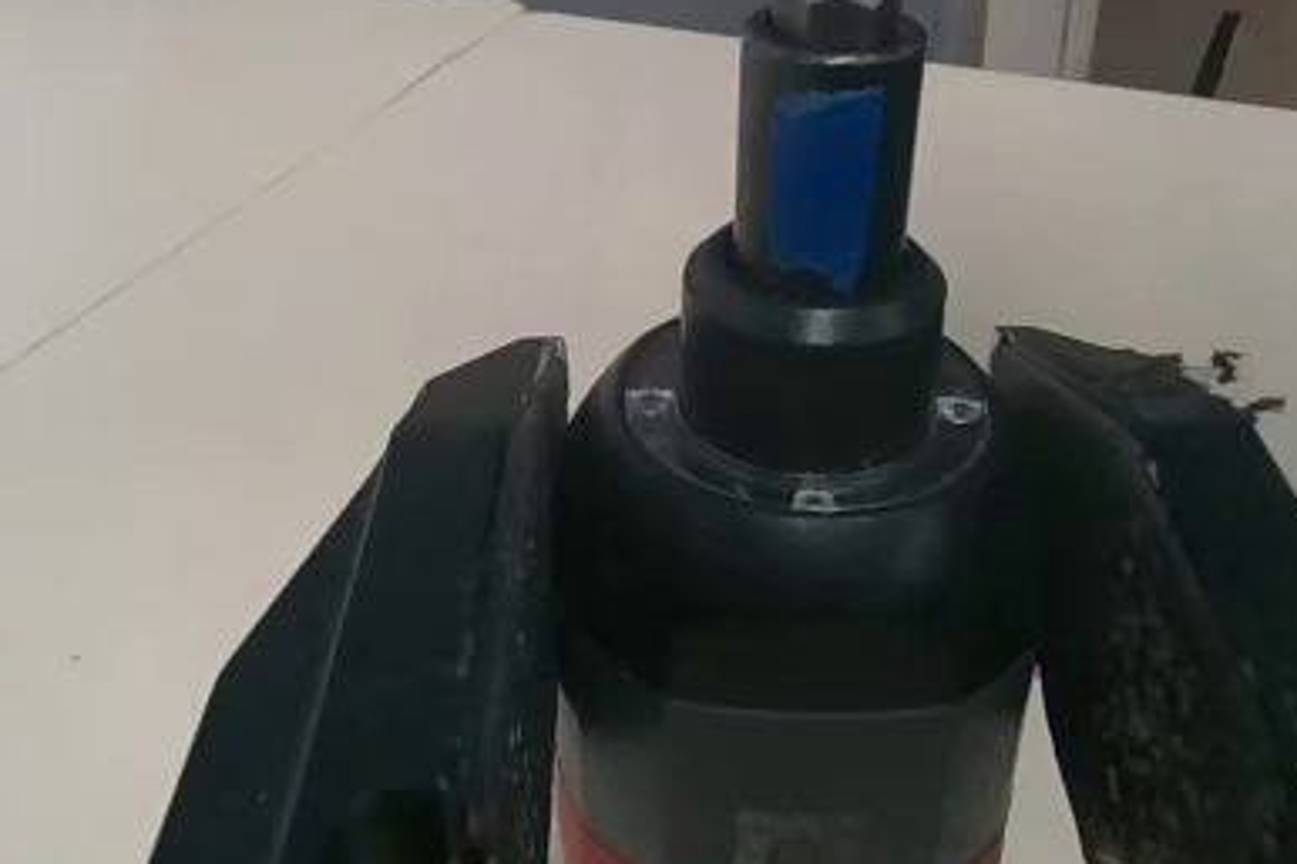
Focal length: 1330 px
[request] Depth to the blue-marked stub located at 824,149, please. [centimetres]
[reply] around 7.4 cm
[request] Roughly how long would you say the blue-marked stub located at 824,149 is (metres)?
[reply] around 0.011 m
